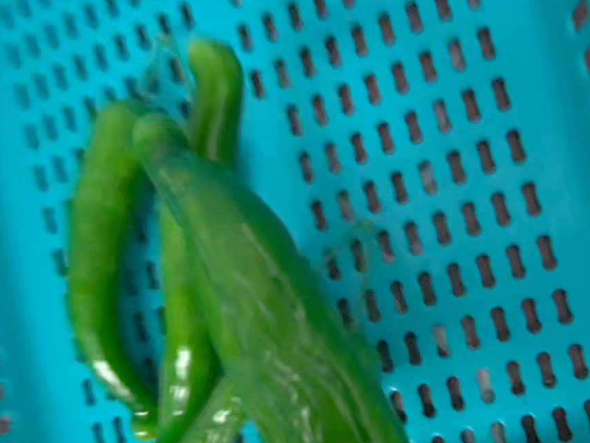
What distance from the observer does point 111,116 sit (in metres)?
0.17

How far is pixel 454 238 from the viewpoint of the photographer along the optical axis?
0.444 feet

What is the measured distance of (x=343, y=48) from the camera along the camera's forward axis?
155 mm

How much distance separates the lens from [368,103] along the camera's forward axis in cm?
15.1

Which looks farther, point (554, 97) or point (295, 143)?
point (295, 143)

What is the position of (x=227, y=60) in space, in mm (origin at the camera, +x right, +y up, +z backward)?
(-17, 42, -143)

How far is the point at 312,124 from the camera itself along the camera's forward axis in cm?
15.7

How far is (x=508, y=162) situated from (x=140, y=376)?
0.14 m

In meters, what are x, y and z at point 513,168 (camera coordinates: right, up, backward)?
(0.065, 0.015, -0.131)

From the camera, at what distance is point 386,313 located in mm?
141

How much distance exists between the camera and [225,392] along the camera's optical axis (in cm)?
13.0

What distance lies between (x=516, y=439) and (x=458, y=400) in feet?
0.07

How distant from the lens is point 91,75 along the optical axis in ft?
0.63

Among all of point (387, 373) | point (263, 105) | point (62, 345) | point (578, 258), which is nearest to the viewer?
point (578, 258)

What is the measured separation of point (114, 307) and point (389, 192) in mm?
101

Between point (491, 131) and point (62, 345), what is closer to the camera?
point (491, 131)

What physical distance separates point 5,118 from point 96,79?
0.04 meters

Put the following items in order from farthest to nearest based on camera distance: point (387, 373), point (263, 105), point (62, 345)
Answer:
point (62, 345) > point (263, 105) > point (387, 373)

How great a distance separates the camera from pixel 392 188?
145mm

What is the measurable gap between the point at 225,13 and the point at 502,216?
113mm

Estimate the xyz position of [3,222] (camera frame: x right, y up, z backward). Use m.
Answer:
(-0.105, -0.002, -0.194)

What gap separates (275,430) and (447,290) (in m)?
0.07
